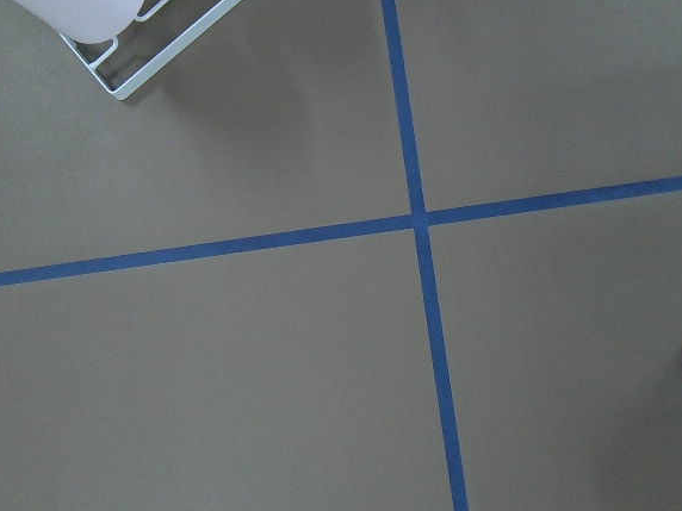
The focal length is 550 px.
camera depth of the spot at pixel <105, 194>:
16.1 inches
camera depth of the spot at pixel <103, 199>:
16.1 inches
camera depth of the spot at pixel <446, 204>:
15.3 inches
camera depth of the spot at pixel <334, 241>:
15.5 inches
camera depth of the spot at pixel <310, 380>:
15.2 inches
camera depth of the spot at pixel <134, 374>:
15.6 inches
